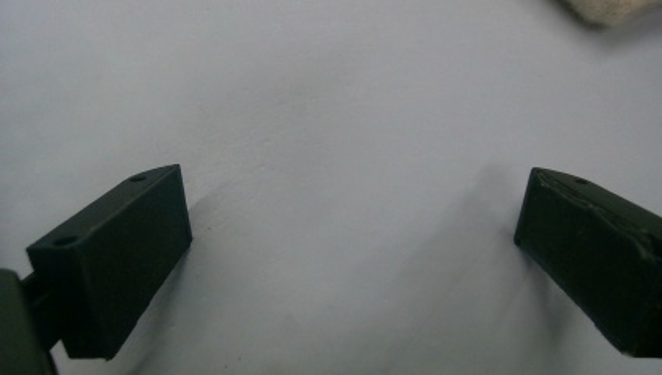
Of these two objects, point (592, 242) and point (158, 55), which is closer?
point (592, 242)

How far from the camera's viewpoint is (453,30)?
5.25 inches

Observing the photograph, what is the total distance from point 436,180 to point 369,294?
4.1 cm

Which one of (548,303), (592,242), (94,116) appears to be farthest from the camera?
(94,116)

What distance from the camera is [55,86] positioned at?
117mm

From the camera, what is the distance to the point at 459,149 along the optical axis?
111 mm

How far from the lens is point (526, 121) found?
0.117 meters

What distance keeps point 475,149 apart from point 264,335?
86mm

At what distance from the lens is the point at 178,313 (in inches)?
3.47

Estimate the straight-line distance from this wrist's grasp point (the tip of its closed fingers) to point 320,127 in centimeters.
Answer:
2.6

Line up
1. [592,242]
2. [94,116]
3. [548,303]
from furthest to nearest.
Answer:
1. [94,116]
2. [548,303]
3. [592,242]

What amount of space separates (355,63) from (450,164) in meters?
0.051

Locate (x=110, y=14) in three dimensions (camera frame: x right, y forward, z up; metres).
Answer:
(-0.086, 0.131, 0.067)

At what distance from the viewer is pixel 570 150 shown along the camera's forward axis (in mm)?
112

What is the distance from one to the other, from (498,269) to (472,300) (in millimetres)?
12

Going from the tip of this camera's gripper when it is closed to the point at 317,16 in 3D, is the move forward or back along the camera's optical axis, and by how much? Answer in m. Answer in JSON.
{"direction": "forward", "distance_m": 0.022}

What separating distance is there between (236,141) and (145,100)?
1.43 inches

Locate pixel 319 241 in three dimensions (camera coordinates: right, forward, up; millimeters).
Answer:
(-3, 97, -15)

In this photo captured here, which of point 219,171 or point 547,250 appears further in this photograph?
point 219,171

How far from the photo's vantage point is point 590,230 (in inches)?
2.52

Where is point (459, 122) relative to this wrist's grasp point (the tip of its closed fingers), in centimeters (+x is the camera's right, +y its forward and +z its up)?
(3.4, 0.4, 2.4)

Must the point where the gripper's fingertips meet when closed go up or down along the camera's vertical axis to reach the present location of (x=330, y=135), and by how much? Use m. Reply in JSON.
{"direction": "up", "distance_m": 0.019}

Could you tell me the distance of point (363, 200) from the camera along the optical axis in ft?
0.337

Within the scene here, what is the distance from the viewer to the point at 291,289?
3.60 inches

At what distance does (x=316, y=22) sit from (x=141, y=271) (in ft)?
0.357

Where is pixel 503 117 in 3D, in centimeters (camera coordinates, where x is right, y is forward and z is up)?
(6.0, 11.7, 2.4)
